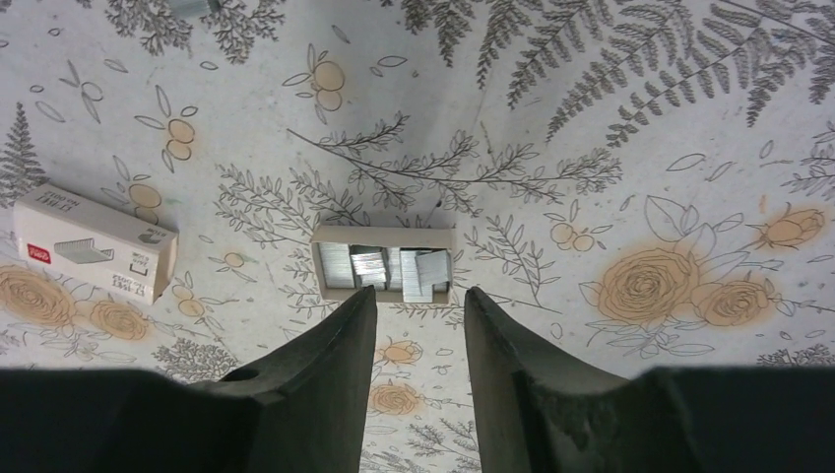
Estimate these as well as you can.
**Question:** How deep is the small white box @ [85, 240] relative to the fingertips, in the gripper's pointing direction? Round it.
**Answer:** 1 in.

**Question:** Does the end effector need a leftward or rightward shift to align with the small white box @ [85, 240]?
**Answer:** That's left.

